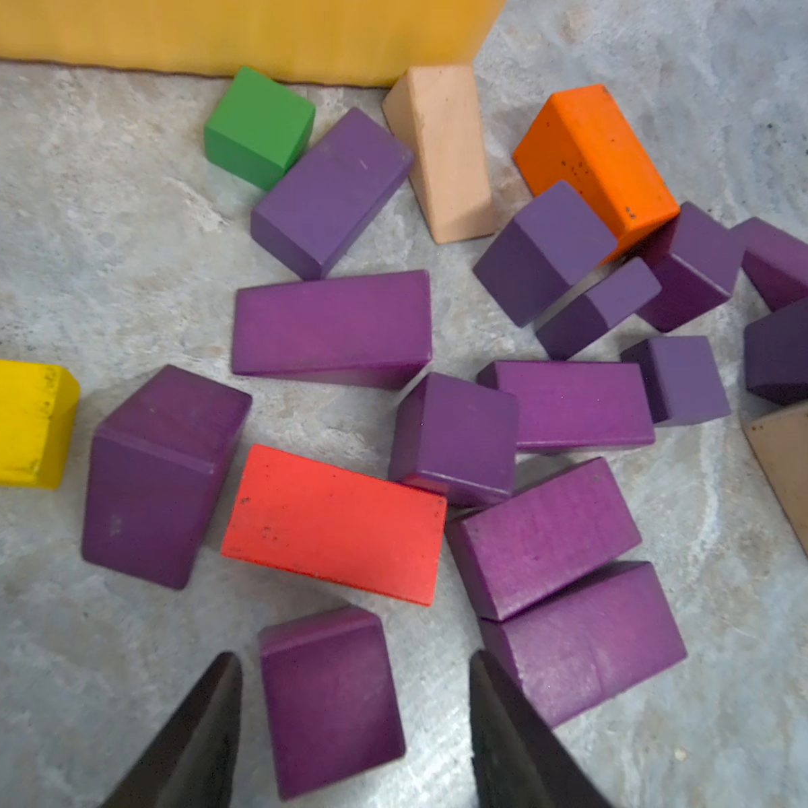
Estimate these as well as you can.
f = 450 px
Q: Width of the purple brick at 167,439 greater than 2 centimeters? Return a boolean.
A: True
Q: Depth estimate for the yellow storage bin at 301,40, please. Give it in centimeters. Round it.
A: 16 centimeters.
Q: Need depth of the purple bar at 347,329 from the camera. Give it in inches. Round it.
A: 6 inches.
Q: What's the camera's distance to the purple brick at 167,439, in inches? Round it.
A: 4 inches.
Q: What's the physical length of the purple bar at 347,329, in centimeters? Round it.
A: 6 centimeters.
